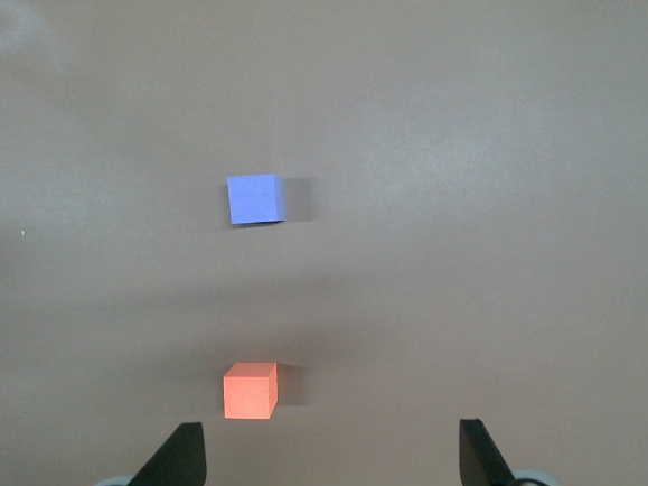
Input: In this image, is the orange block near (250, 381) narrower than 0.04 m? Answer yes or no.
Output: no
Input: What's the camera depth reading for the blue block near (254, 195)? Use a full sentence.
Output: The blue block near (254, 195) is at a depth of 0.550 m.
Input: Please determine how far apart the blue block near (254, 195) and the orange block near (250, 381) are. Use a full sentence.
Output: Going straight from the blue block near (254, 195) to the orange block near (250, 381) covers 0.251 m.
